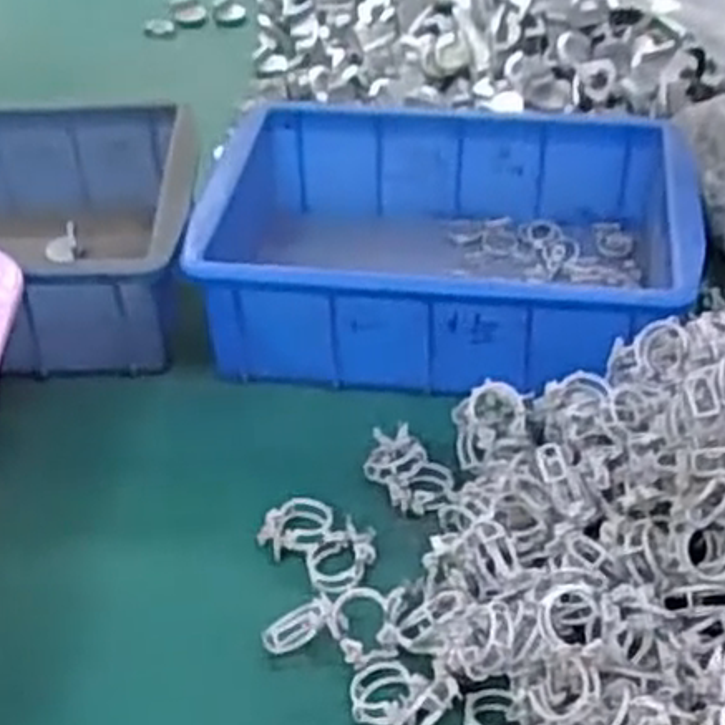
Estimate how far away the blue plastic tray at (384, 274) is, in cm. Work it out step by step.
Edges: (186, 238), (706, 265)
Real size ≈ 27.8 cm
Size in the image = √((706 − 186)² + (265 − 238)²) = 521 px
Focal length ≈ 1130 px
Depth = focal length × real size ÷ size in the image = 1130 × 27.8 ÷ 521 = 60.3 cm
